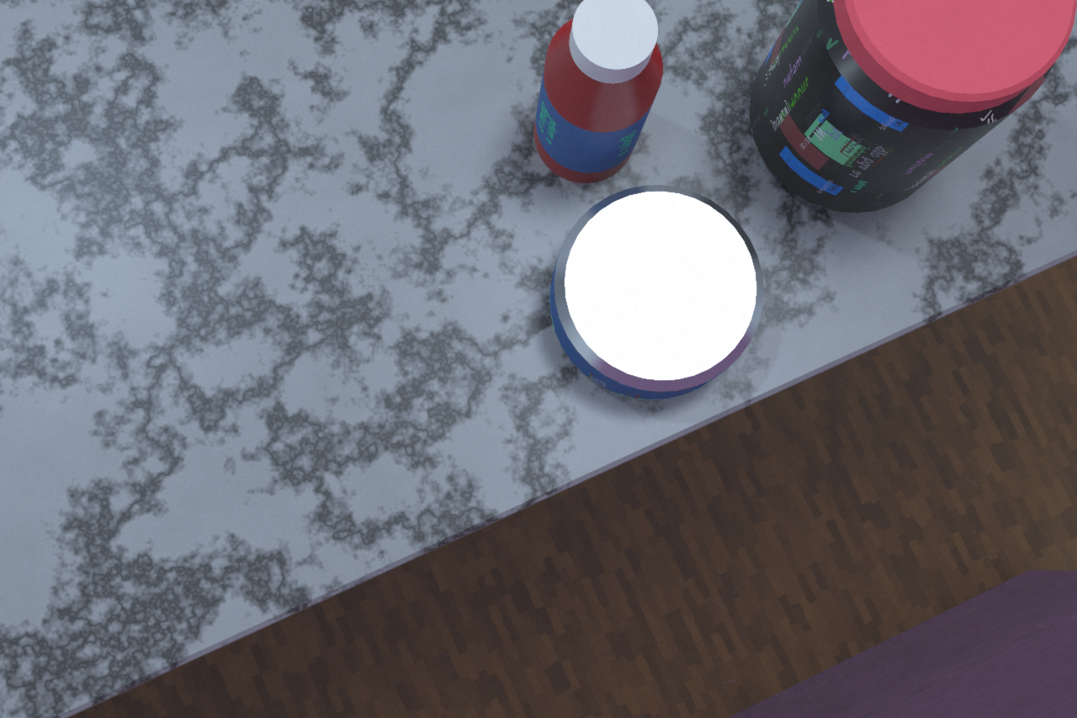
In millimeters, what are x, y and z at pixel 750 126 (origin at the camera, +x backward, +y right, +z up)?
(-550, 93, 102)

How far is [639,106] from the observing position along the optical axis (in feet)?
1.525

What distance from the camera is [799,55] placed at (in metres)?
0.466

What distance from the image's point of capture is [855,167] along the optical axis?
48.8 centimetres

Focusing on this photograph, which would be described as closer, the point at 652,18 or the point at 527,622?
the point at 652,18

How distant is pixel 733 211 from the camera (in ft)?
1.784

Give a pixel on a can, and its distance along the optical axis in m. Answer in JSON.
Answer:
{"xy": [655, 292], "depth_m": 0.500}

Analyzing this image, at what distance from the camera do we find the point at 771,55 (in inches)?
20.15

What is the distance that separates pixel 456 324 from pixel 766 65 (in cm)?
16.8

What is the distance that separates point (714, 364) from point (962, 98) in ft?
0.454

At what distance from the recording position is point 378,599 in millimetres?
1263

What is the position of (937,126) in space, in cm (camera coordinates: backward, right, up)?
(-43.5, 13.8, 8.1)

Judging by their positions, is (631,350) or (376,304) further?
(376,304)

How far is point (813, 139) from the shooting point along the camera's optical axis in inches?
19.21

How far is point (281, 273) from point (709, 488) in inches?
33.16

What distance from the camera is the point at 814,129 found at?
1.579 ft

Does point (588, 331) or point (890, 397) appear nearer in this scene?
point (588, 331)

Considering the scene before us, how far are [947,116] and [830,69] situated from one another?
4.3cm
